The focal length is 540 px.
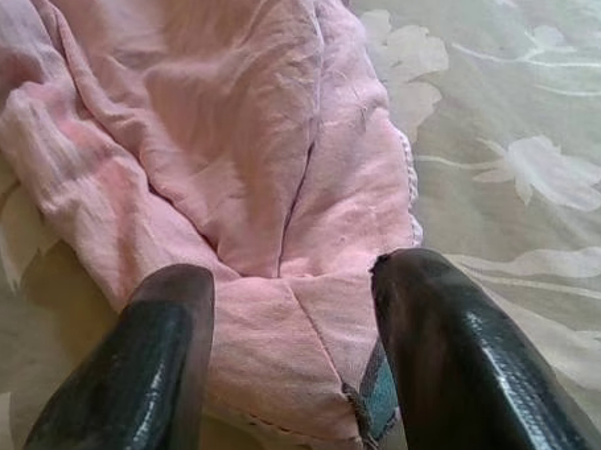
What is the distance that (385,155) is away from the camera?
193 mm

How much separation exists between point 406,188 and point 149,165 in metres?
0.090

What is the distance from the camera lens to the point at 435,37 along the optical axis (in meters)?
0.264

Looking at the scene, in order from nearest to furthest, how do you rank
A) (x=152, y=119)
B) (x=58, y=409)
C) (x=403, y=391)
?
(x=58, y=409)
(x=403, y=391)
(x=152, y=119)

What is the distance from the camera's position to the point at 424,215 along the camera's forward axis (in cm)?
19.9

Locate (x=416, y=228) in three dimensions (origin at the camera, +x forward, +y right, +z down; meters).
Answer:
(0.182, 0.039, 0.001)

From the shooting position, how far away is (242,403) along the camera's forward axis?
0.138 m

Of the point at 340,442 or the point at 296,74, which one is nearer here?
the point at 340,442

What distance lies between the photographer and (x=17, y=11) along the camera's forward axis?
7.51 inches

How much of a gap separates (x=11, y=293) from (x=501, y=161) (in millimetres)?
192

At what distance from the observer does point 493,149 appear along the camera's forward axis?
22.2cm

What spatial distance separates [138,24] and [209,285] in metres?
0.153

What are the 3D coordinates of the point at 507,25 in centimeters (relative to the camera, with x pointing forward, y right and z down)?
(27.6, 10.4, -10.0)

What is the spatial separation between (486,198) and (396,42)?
0.097m

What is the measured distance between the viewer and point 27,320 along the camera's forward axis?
17.1 cm

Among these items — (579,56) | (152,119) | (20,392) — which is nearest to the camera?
(20,392)

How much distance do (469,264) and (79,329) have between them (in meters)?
0.136

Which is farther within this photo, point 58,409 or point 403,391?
point 403,391

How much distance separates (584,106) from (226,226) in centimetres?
17.4

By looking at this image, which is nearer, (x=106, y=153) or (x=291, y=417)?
(x=291, y=417)

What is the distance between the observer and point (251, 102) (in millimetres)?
184

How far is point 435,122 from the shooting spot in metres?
0.229

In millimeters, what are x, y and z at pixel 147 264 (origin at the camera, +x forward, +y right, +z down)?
(154, -46, 12)
